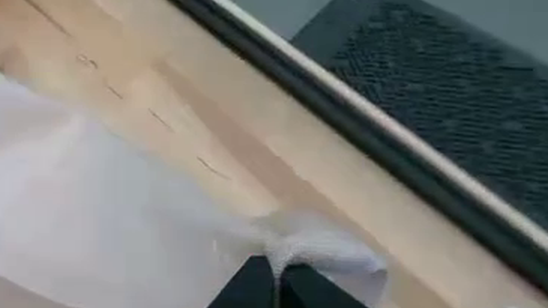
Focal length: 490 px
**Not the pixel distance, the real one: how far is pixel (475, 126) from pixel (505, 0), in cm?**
111.8

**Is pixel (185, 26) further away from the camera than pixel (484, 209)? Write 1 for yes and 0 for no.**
1

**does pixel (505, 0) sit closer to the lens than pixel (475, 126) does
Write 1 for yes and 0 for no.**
0

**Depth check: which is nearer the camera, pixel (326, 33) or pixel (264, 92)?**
pixel (264, 92)

